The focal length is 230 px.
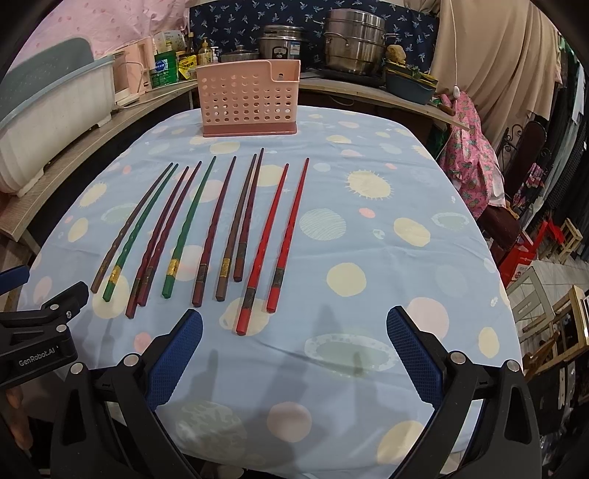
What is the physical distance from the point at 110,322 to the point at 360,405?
0.22 m

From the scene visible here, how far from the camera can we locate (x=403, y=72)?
61.4 cm

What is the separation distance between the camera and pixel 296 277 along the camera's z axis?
0.20 meters

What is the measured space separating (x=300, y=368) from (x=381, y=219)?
0.601 ft

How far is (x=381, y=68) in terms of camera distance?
0.78m

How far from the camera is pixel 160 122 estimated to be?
475 millimetres

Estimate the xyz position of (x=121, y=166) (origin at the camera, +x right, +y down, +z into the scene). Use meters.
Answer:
(-0.336, -0.156, 0.323)

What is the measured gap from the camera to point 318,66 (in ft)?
3.36

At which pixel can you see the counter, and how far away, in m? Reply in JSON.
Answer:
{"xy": [336, 87], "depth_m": 0.657}

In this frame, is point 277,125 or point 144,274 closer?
point 144,274

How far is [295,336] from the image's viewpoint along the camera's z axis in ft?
0.53

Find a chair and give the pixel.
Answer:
(503,226)

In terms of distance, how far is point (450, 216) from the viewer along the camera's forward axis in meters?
0.27

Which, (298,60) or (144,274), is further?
(298,60)

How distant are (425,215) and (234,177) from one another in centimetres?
25.8

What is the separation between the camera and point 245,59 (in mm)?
756

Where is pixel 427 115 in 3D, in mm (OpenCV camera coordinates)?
(553, -554, 724)

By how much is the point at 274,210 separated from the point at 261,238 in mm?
41
